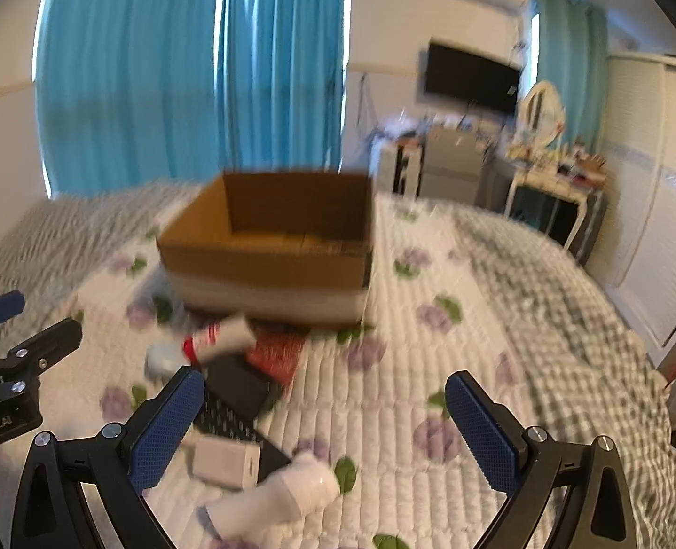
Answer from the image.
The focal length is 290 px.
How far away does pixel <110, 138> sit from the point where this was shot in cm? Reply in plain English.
The distance from the camera to pixel <110, 138> is 88.8cm.
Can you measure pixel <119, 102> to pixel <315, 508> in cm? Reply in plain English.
Between pixel <119, 102> and pixel <315, 508>, the distance is 153.0cm.
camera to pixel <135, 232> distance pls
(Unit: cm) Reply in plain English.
The image puts pixel <135, 232> at a depth of 40.9cm.
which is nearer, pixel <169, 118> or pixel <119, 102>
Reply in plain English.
Between pixel <119, 102> and pixel <169, 118>, the nearer to the camera turns out to be pixel <119, 102>.
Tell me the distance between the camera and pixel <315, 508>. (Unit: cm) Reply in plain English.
The image puts pixel <315, 508> at a depth of 15.8cm.
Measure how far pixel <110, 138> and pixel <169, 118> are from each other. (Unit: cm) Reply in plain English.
A straight line from pixel <110, 138> to pixel <169, 118> would be 45.4cm long.
